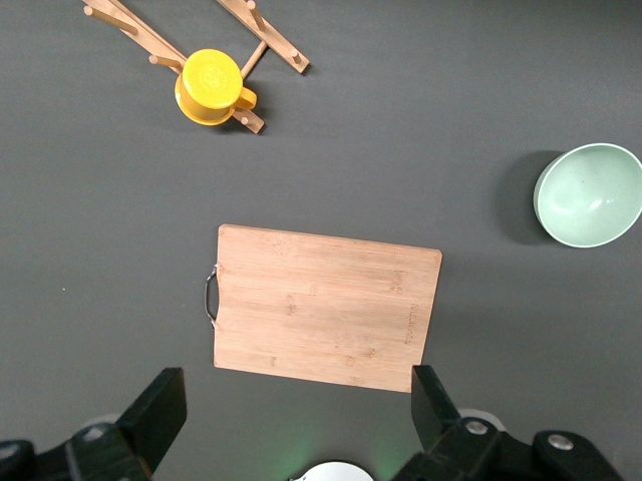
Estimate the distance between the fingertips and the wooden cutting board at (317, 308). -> 43.7 centimetres
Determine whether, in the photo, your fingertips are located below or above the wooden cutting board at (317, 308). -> below
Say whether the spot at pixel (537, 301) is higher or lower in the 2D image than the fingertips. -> higher
